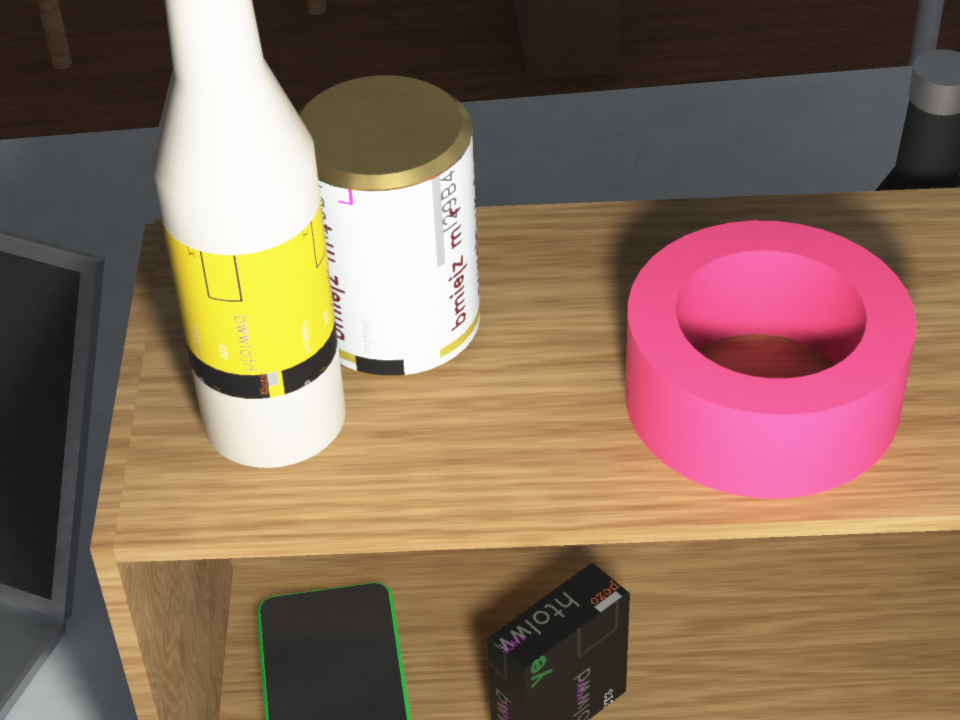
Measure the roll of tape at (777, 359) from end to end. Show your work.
Physical size ≈ 11.1 cm
Endpoints: (626, 352), (909, 366)
Size in pixels = √((909 − 626)² + (366 − 352)²) = 283 px
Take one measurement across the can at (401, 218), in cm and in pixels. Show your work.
Physical size ≈ 12.5 cm
Endpoints: (377, 76), (427, 370)
Size in pixels = √((427 − 377)² + (370 − 76)²) = 298 px
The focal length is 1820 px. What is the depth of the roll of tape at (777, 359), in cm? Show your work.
Depth = focal length × physical size ÷ size in pixels = 1820 × 11.1 ÷ 283 = 71.4 cm
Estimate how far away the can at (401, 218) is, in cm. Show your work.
Depth = focal length × physical size ÷ size in pixels = 1820 × 12.5 ÷ 298 = 76.3 cm
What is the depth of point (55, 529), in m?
0.996
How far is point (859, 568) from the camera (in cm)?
102.1
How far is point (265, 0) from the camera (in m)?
2.714
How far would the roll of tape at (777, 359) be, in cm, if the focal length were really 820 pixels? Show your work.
Depth = focal length × physical size ÷ size in pixels = 820 × 11.1 ÷ 283 = 32.2 cm
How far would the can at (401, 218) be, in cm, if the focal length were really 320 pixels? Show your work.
Depth = focal length × physical size ÷ size in pixels = 320 × 12.5 ÷ 298 = 13.4 cm
